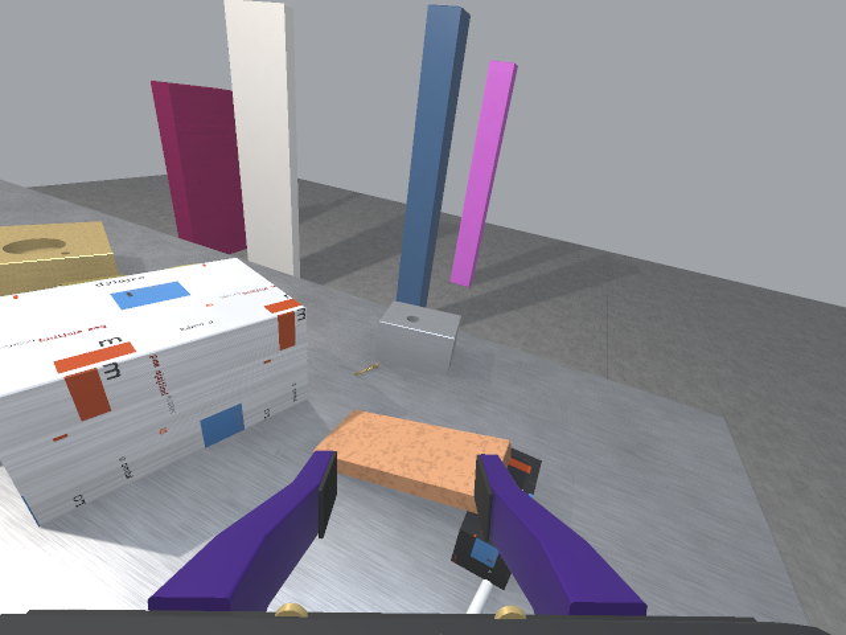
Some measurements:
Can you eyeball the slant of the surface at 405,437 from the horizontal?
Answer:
approx. 16°
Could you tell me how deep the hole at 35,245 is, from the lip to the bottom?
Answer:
approx. 1.1 cm
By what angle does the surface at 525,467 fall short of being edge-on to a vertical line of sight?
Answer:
approx. 90°
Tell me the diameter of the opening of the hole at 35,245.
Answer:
approx. 5.0 cm
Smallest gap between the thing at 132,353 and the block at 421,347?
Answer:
approx. 8.6 cm
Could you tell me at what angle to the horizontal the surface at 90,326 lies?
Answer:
approx. 0°
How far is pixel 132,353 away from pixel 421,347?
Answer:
approx. 22.7 cm
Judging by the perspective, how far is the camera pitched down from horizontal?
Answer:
approx. 29°
